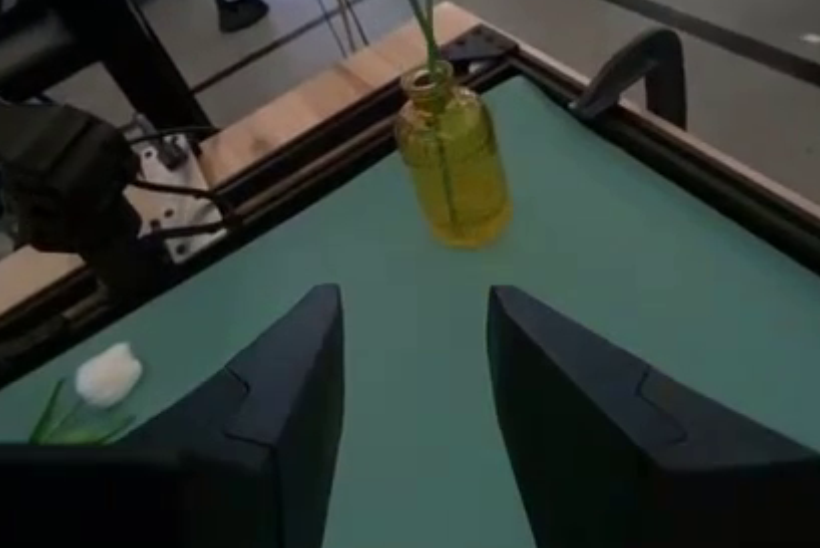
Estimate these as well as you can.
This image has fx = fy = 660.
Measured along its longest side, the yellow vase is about 13 cm.
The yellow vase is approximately 6 cm in width.
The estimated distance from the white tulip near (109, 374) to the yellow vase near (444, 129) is 29 cm.
